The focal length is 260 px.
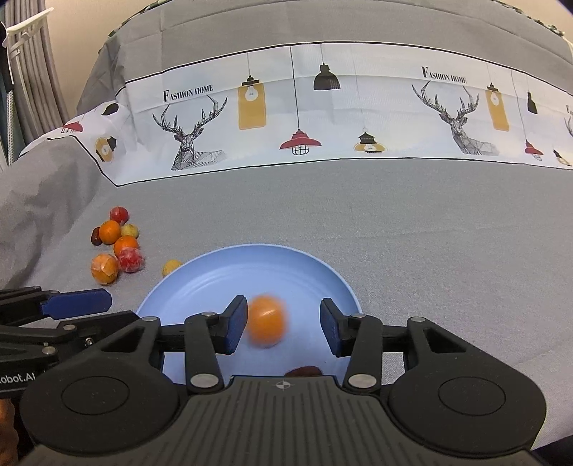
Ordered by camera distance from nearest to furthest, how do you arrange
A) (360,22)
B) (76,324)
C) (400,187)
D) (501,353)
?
(76,324) < (501,353) < (400,187) < (360,22)

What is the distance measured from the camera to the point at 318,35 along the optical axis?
0.471 meters

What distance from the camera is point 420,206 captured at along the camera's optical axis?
335mm

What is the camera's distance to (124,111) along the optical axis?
55.6 cm

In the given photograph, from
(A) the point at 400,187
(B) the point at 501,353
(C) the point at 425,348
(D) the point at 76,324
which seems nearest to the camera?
(C) the point at 425,348

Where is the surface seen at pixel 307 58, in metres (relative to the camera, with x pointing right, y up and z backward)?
(0.053, 0.396, -0.492)

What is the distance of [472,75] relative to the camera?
0.449 m

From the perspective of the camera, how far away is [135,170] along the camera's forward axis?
543mm

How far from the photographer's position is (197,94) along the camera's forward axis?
54.4 centimetres

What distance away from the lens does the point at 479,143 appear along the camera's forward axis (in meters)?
0.464

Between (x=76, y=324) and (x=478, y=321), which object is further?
(x=478, y=321)

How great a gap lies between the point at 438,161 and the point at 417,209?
18.3 cm

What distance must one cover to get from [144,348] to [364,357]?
64 mm

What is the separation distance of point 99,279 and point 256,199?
0.814 feet

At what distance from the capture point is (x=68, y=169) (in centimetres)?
39.2

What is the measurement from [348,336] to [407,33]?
2.221 ft

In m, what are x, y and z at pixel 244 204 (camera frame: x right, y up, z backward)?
(-0.056, 0.052, -0.389)

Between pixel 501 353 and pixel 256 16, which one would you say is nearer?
pixel 501 353

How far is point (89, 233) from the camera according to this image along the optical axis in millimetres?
382

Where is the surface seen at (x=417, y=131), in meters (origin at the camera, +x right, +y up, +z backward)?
(0.287, 0.231, -0.493)

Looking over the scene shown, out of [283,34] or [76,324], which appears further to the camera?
[283,34]

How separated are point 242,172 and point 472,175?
0.419 meters

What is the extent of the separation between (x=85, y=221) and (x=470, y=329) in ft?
1.973
